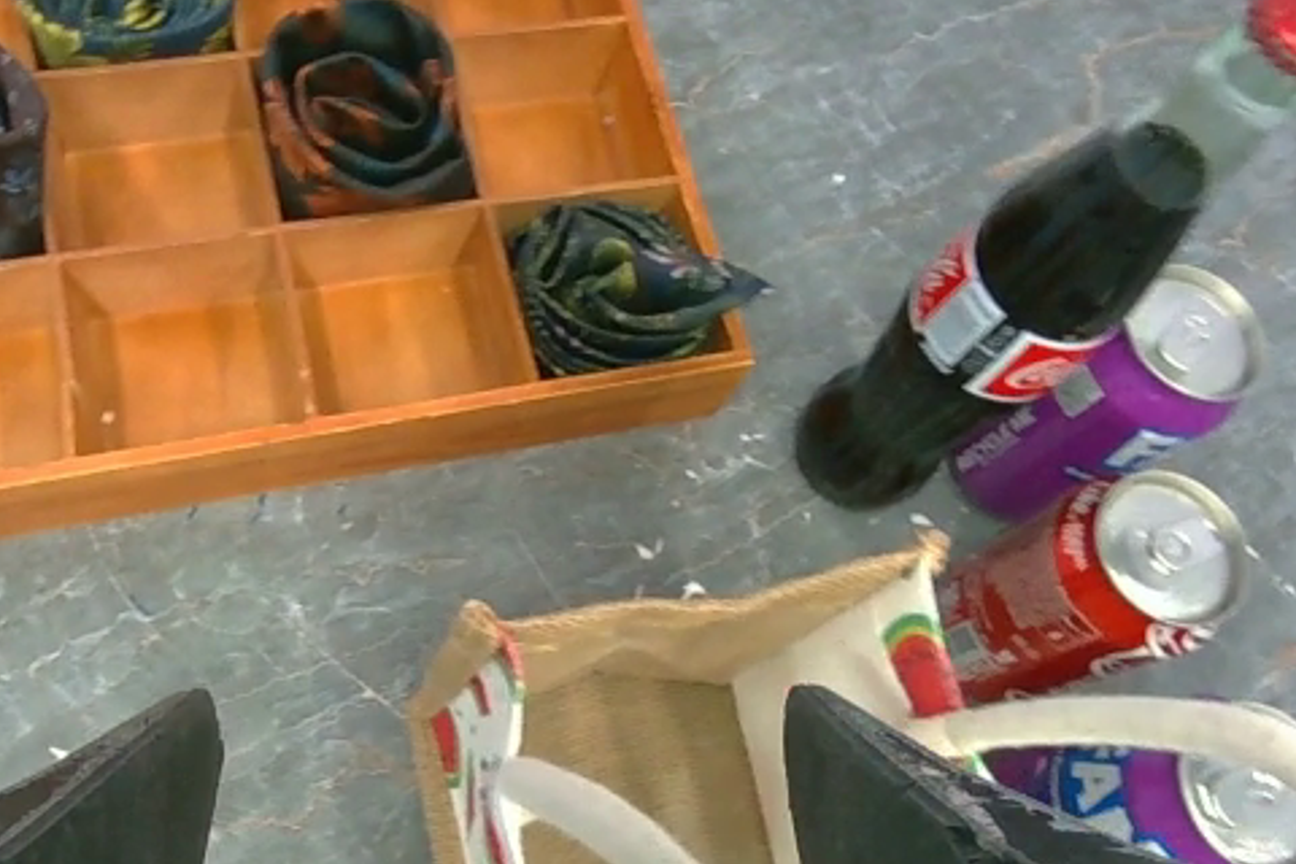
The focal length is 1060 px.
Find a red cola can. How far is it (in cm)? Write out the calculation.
Location: (1124, 576)
Endpoints: (1069, 493), (1117, 670)
Apparent size = sqrt((1117 - 1069)**2 + (670 - 493)**2) = 183 px
True size ~ 6.2 cm
Distance = focal length * true size / apparent size = 1060 * 6.2 / 183 = 35.9 cm
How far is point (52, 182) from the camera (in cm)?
39.4
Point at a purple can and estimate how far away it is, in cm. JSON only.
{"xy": [1165, 382], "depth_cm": 35.9}
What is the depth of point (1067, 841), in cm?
9.2
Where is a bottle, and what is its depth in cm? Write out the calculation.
Location: (1027, 292)
Endpoints: (1026, 176), (1137, 298)
Apparent size = sqrt((1137 - 1026)**2 + (298 - 176)**2) = 165 px
True size ~ 4.8 cm
Distance = focal length * true size / apparent size = 1060 * 4.8 / 165 = 30.8 cm
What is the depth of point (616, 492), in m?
0.445
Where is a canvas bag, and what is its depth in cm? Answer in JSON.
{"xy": [649, 700], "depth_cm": 41.5}
